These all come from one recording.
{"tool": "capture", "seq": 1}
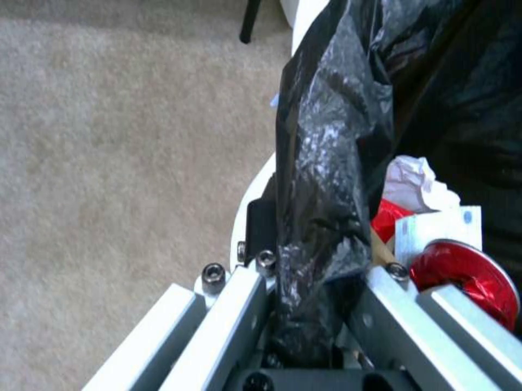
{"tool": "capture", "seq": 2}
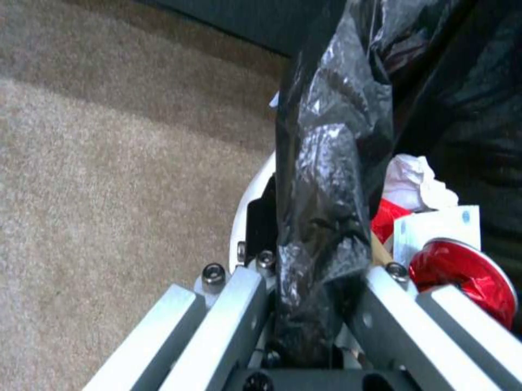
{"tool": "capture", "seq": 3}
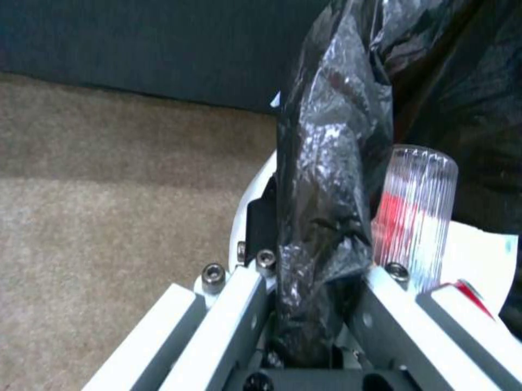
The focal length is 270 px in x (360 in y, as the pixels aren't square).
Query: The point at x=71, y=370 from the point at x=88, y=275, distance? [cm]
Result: 8.8 cm
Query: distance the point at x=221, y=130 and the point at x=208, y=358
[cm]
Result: 47.3 cm
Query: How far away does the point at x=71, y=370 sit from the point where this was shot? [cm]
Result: 32.7 cm
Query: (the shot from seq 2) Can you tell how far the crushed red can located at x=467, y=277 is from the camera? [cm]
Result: 15.6 cm
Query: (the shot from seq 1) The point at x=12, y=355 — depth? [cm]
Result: 31.5 cm
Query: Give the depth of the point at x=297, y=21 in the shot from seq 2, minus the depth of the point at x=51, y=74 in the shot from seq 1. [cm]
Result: -18.3 cm
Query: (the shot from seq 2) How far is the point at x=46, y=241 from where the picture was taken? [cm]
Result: 32.8 cm
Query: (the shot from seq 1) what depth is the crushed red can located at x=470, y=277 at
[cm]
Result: 13.9 cm
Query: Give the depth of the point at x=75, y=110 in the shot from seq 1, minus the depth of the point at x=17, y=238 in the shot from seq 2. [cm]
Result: 10.4 cm
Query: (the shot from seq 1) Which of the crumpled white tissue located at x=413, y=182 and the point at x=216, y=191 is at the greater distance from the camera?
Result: The point at x=216, y=191
